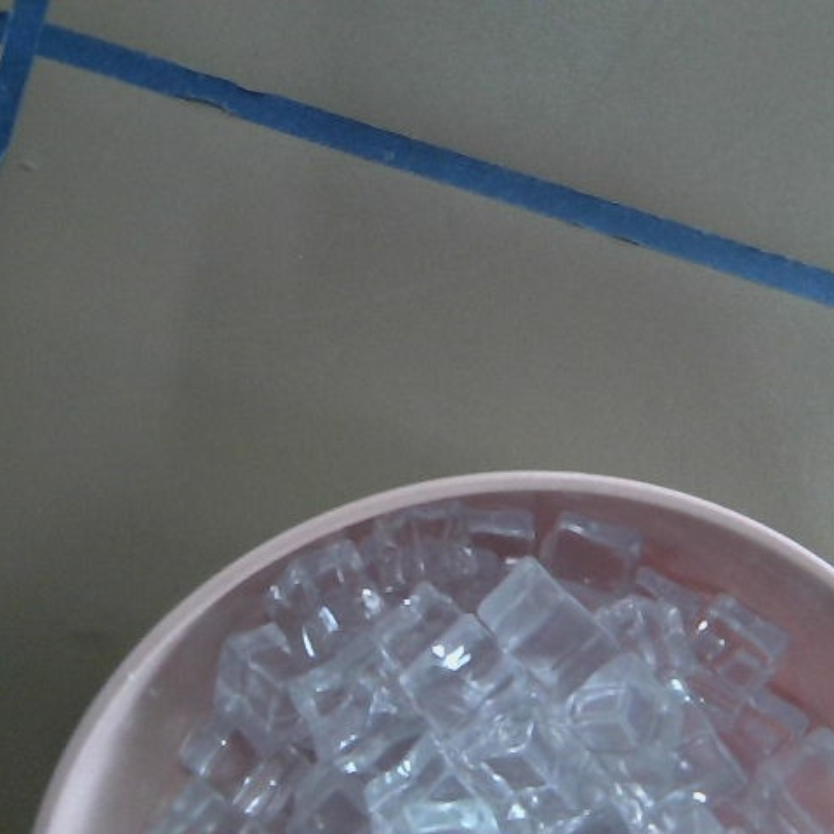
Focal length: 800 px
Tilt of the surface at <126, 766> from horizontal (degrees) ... 81°
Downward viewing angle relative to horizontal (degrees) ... 85°
